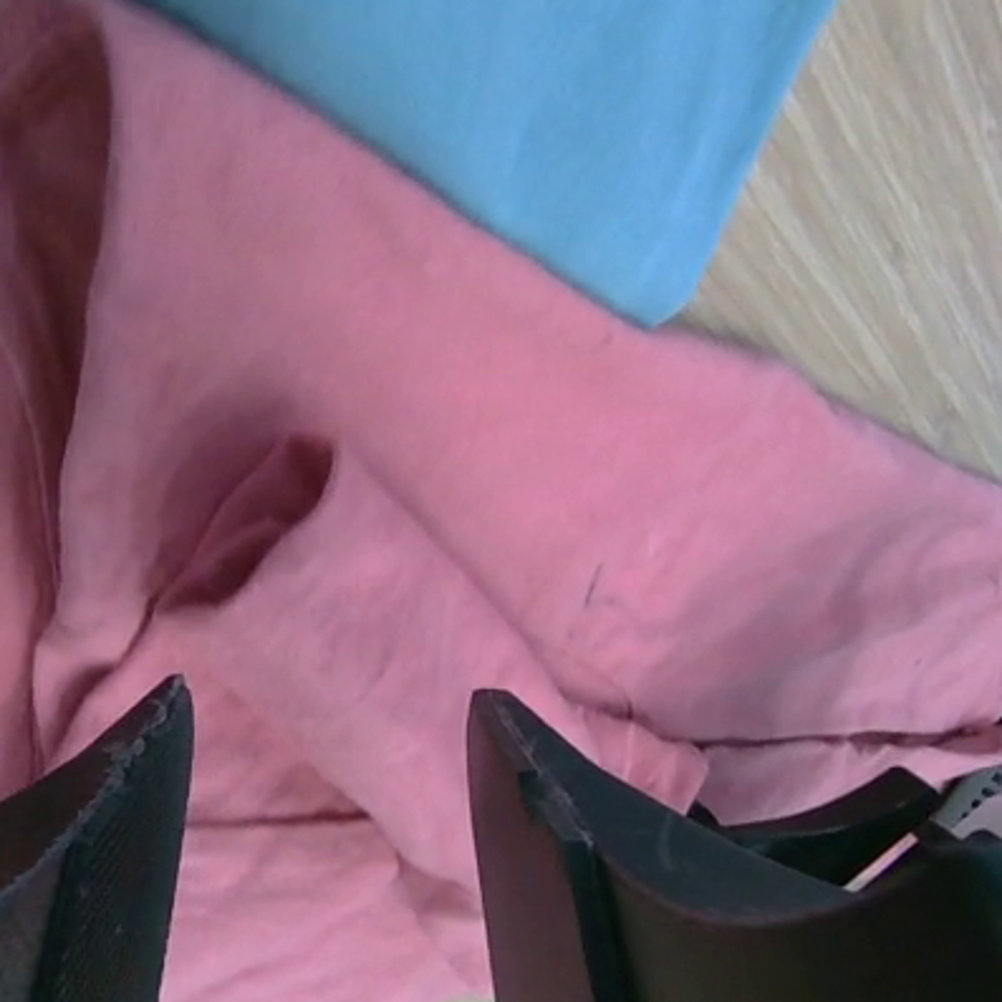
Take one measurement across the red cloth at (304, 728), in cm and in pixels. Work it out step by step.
True size ≈ 16.9 cm
Opposite edges: (164, 987), (549, 277)
Size in the image = √((549 − 164)² + (987 − 277)²) = 808 px
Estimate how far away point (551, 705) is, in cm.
24.8
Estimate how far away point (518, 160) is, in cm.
17.0
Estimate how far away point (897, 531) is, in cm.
36.9
